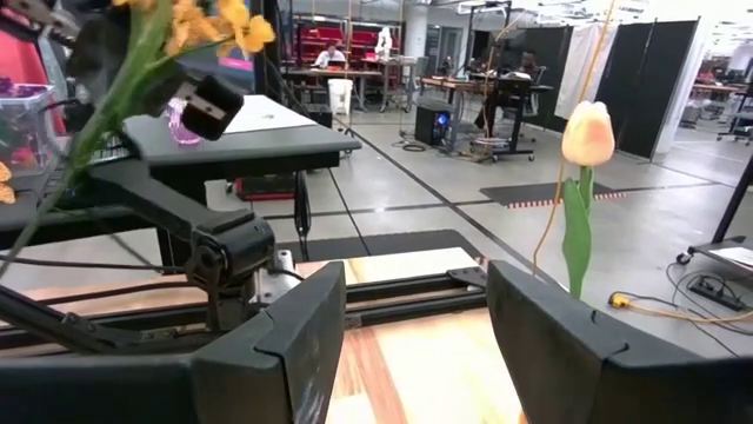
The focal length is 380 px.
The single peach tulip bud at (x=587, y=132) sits 255 mm from the camera.
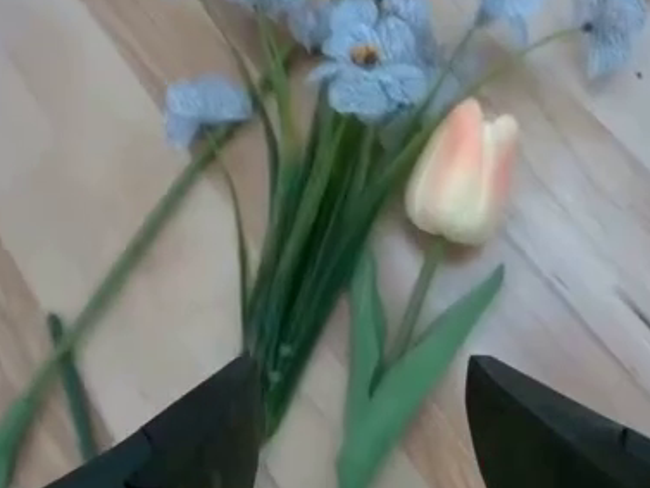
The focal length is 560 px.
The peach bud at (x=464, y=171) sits 187 mm from the camera.
